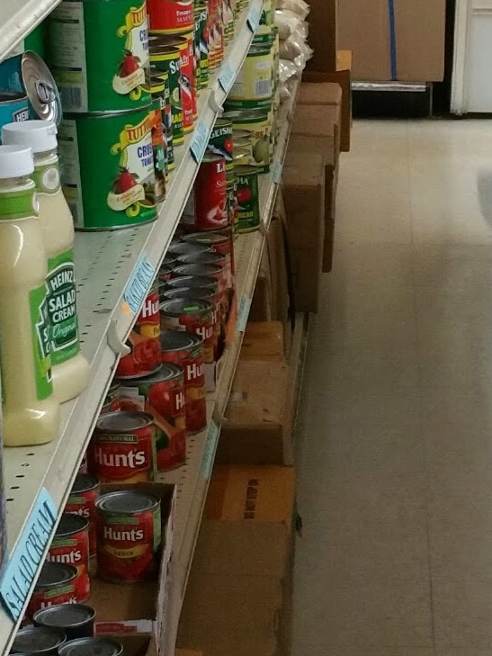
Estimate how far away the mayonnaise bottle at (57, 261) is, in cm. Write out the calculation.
Opposite edges: (25, 120), (77, 395)
Real size ≈ 27.6 cm
Apparent size = √((77 - 25)² + (395 - 120)²) = 280 px
Focal length ≈ 1650 px
Depth = focal length · real size / apparent size = 1650 · 27.6 / 280 = 162.6 cm
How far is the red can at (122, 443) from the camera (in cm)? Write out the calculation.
Opposite edges: (120, 410), (120, 485)
Real size ≈ 11.7 cm
Apparent size = 485 - 410 = 75 px
Depth = focal length · real size / apparent size = 1650 · 11.7 / 75 = 257.4 cm
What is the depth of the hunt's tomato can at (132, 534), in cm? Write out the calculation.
Opposite edges: (128, 487), (128, 582)
Real size ≈ 13.5 cm
Apparent size = 582 - 487 = 95 px
Depth = focal length · real size / apparent size = 1650 · 13.5 / 95 = 234.5 cm
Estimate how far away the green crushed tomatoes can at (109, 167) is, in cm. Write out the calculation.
Opposite edges: (109, 112), (109, 229)
Real size ≈ 15.9 cm
Apparent size = 229 - 112 = 117 px
Depth = focal length · real size / apparent size = 1650 · 15.9 / 117 = 224.2 cm
